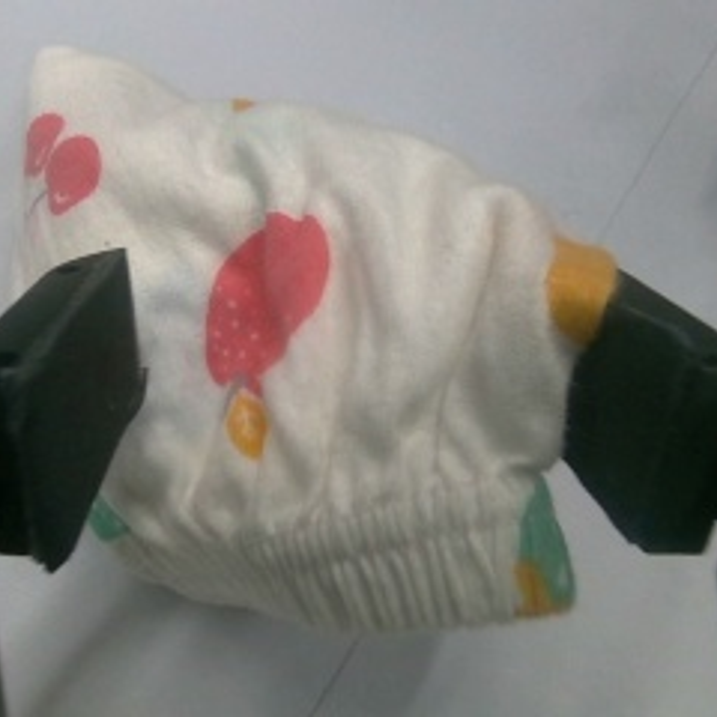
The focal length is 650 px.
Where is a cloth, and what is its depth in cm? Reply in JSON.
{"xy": [324, 225], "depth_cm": 10.1}
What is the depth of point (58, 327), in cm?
8.3
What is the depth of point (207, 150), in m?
0.117
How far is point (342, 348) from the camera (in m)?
0.095
